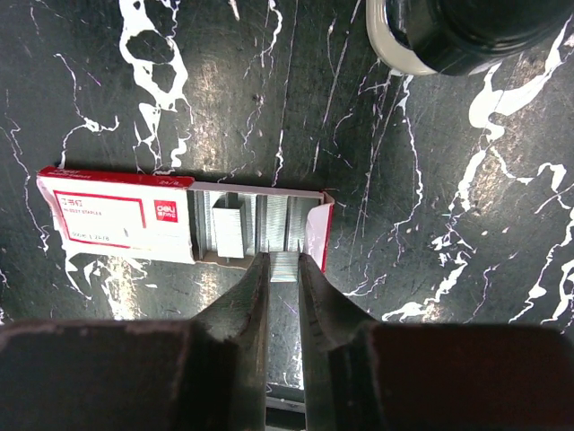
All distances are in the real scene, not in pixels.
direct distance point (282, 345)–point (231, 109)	5in
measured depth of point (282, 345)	8in
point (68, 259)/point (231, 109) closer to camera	point (231, 109)
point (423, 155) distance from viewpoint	5in
